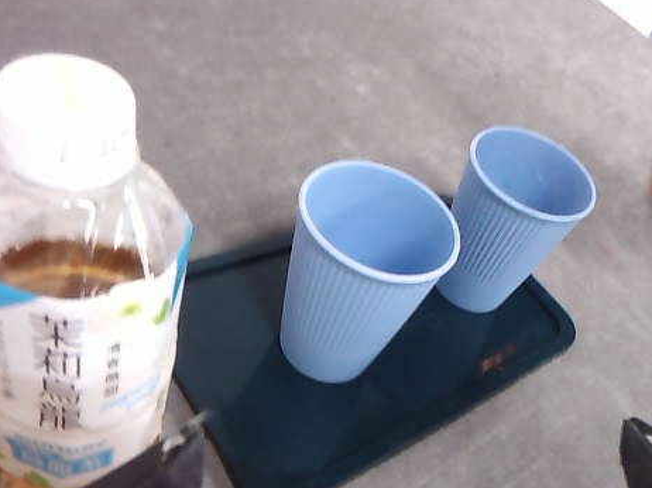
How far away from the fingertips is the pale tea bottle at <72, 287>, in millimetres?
102 mm.
